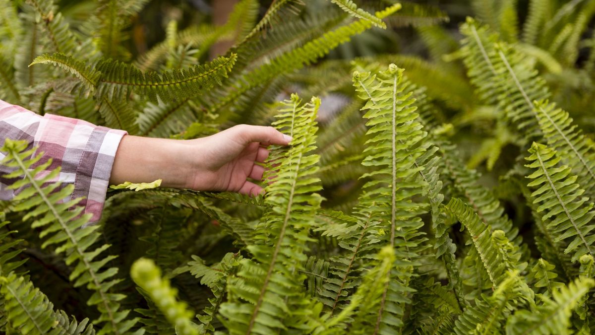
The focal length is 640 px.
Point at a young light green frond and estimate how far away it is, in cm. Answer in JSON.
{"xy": [391, 181], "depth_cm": 75.6}
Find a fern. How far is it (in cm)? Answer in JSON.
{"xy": [279, 234], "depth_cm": 70.8}
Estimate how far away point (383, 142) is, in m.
0.77
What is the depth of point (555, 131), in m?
0.95
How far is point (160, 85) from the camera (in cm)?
88.1
